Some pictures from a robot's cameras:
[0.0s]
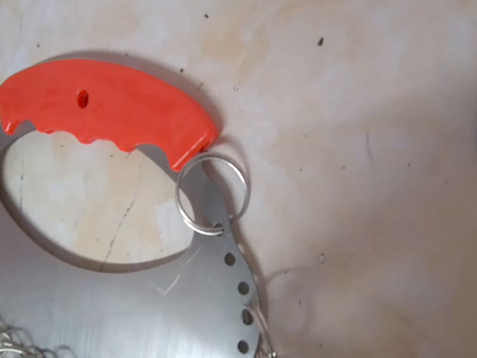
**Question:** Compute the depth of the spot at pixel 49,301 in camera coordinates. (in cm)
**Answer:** 16.9

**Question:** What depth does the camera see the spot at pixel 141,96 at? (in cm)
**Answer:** 14.2

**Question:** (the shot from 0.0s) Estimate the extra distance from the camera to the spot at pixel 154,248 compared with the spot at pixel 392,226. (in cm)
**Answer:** 4.2

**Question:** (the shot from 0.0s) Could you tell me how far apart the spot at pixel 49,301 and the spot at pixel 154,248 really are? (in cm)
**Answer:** 6.4

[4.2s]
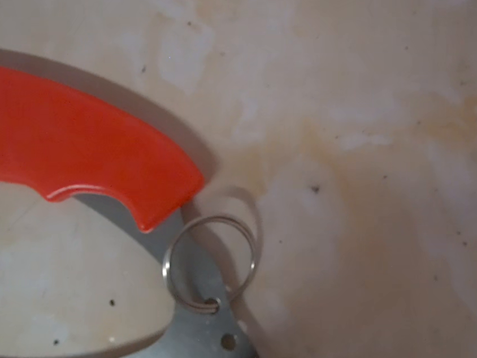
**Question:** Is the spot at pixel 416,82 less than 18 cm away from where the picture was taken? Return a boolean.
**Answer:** true

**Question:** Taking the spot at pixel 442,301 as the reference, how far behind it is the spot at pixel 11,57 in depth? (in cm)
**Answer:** 2.0

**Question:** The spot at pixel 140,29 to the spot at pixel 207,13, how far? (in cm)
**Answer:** 1.8

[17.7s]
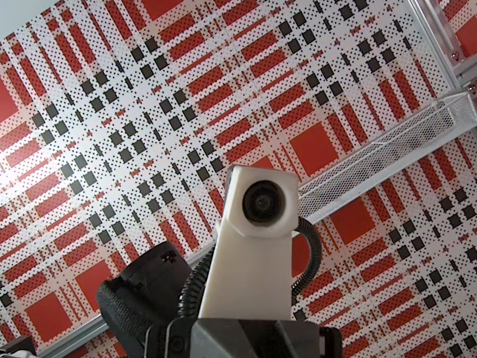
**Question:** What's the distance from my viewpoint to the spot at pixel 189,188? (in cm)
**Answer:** 73.0

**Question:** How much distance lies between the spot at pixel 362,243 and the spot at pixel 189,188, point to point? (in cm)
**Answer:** 34.2

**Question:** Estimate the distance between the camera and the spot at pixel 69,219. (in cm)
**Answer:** 75.2

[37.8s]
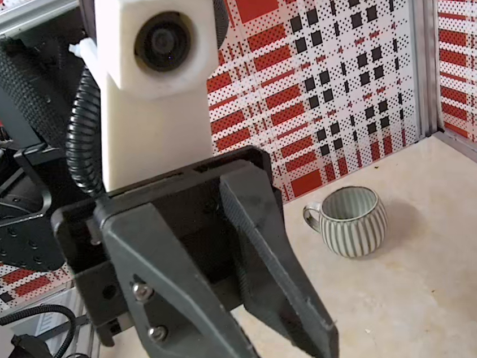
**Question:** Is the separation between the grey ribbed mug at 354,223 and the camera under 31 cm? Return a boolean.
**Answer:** false

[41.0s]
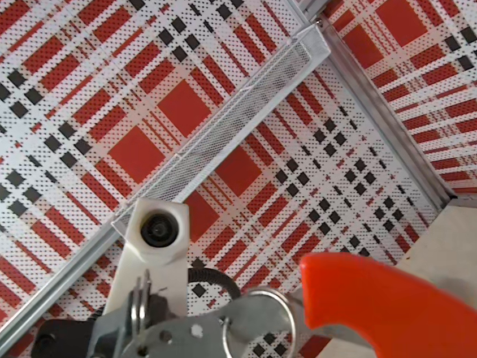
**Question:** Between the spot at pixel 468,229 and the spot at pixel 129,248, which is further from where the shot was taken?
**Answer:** spot at pixel 468,229

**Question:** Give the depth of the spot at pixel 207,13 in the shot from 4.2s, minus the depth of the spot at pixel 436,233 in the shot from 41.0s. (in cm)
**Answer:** -58.6

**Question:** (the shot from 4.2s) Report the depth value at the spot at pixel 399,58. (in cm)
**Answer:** 9.9

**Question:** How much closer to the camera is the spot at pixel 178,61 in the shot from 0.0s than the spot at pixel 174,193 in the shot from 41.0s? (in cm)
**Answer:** 52.9

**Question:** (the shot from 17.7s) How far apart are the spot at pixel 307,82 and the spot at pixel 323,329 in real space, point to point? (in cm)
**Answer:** 57.5

